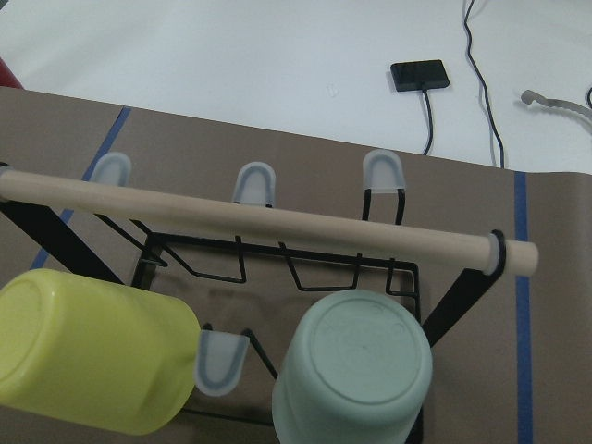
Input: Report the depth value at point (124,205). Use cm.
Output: Looks like 19 cm.
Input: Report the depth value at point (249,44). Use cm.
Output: Looks like 65 cm.
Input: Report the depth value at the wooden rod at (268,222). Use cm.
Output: Looks like 18 cm.
